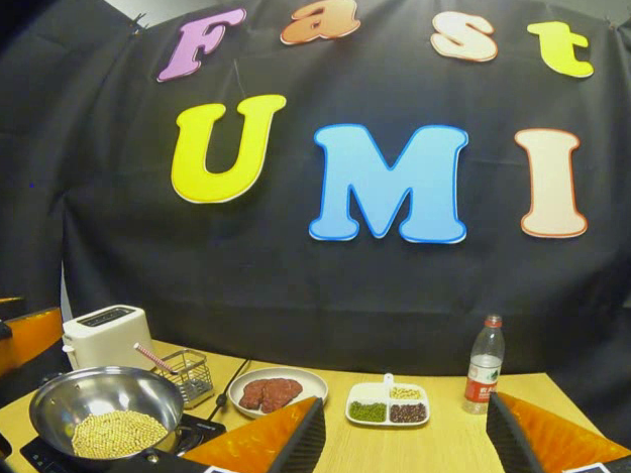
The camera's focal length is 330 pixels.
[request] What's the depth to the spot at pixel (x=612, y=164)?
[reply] about 52.5 cm
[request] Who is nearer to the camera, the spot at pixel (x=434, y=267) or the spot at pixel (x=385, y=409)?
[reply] the spot at pixel (x=385, y=409)
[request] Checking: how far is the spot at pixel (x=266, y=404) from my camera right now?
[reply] about 53.3 cm
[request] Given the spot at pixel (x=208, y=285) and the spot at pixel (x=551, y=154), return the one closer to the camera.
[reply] the spot at pixel (x=551, y=154)
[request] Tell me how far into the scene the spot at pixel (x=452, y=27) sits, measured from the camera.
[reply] about 66.4 cm
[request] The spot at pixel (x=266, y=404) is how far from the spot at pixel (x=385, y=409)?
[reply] about 22.7 cm
